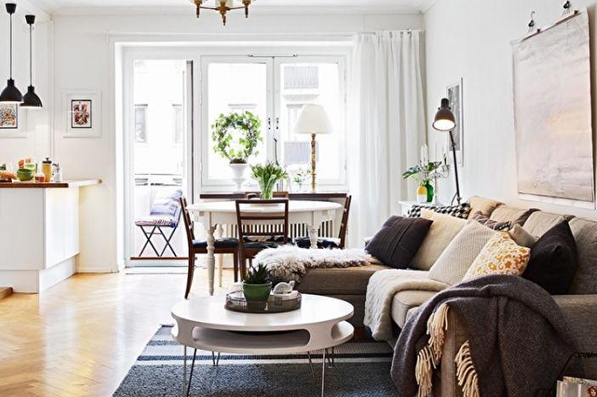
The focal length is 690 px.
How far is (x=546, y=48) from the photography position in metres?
3.90

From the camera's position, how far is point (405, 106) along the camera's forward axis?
6.84 metres

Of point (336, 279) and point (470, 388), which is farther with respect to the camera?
point (336, 279)

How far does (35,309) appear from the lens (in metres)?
5.23

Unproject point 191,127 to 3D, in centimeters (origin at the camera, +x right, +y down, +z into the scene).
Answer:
(-114, -76, 733)

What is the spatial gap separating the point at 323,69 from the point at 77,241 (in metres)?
3.10

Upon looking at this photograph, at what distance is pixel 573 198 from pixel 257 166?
2.90 m

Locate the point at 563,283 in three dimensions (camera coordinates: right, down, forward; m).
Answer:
(1.09, 0.35, 2.85)

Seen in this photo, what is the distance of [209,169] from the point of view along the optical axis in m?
7.31

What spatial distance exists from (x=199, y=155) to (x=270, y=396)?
438 centimetres

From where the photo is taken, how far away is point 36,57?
6.84m

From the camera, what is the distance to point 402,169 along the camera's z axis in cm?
687

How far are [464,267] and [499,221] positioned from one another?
687mm

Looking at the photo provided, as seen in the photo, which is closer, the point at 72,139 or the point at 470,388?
the point at 470,388

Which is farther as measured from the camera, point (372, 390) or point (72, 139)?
point (72, 139)

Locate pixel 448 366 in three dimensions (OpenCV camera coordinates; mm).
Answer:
(554, 623, 2561)

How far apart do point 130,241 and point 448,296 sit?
207 inches

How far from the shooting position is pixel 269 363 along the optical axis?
12.3ft

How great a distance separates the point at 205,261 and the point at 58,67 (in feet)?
8.17

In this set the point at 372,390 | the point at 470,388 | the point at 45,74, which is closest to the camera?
the point at 470,388

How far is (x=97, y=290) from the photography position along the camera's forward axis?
6.03 meters

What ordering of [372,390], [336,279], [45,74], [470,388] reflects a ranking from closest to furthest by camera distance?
[470,388] < [372,390] < [336,279] < [45,74]

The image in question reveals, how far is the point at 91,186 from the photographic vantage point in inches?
272
